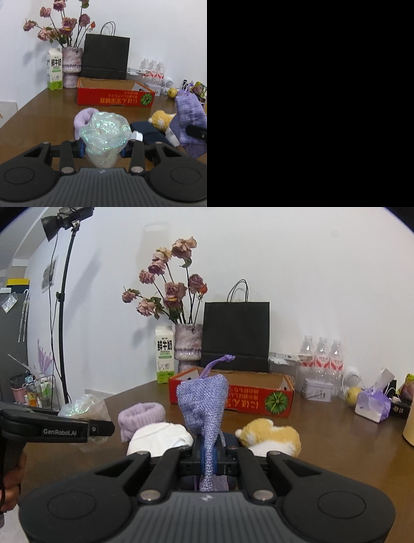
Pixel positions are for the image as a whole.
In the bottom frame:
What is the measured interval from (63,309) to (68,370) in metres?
0.528

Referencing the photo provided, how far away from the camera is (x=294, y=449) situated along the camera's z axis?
0.774 feet

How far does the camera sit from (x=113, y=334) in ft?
3.324

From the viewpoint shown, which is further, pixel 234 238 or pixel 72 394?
pixel 72 394

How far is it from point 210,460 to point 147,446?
21.3cm

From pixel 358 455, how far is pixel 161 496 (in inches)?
14.95

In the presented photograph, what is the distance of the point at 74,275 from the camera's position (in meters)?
1.045

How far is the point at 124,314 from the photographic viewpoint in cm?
95.0

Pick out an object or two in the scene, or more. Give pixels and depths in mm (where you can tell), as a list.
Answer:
- lilac fuzzy band [141,416]
- purple knitted drawstring pouch [203,403]: 140 mm
- yellow-and-white plush toy [272,434]: 260 mm

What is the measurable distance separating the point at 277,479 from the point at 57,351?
190.7cm

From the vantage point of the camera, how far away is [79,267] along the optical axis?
1011 mm

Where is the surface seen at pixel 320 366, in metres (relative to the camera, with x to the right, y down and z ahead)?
(0.425, -0.104, 0.635)

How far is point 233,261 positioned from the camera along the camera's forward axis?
68.7 centimetres

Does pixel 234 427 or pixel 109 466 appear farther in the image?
pixel 234 427

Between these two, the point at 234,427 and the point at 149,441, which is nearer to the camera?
the point at 149,441

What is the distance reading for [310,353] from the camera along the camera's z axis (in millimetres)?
662

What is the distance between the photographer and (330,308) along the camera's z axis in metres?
0.600

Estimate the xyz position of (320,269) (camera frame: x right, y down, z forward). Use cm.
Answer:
(46.2, -51.0, 56.7)
